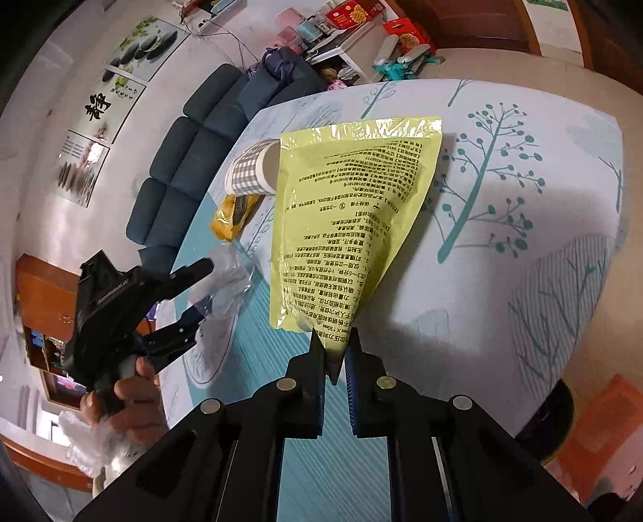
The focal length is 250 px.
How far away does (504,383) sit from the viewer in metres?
0.079

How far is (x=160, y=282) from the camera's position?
18.5 cm

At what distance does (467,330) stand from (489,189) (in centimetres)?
7.7

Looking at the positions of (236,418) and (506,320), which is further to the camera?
(506,320)

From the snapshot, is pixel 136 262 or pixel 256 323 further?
pixel 136 262

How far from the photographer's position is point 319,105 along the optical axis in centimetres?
27.8

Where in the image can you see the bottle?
(225, 277)

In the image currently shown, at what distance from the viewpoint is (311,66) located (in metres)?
1.341

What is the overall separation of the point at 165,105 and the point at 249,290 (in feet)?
8.091

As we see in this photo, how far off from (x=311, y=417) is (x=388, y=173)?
0.395 feet

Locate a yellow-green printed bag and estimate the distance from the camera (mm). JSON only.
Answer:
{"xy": [346, 217], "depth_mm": 123}

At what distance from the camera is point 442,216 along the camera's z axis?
0.124 metres

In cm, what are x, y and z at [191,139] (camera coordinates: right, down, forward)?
(-119.9, -117.3, 163.2)

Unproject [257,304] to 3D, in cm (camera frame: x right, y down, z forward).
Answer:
(-6.3, 2.7, 20.9)

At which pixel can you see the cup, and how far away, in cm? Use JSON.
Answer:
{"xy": [253, 169], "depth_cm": 21.7}

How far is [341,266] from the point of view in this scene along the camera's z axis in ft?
0.380

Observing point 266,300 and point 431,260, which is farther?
point 266,300

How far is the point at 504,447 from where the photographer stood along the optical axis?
41mm

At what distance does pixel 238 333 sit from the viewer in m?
0.219

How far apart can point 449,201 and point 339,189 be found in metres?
0.064

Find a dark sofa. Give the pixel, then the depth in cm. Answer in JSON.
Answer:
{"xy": [189, 169], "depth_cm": 173.2}
